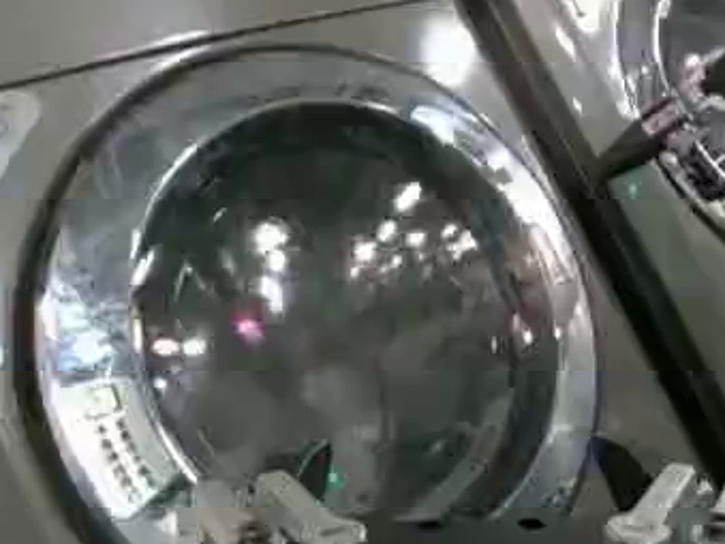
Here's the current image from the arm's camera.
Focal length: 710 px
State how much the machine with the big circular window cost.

Can't tell from the photo.

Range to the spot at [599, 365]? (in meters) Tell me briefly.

Its depth is about 0.705 metres.

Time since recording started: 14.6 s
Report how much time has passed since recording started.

14.6 seconds have passed since recording started.

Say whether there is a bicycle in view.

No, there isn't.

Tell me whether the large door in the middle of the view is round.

Yes, the large door in the middle is round.

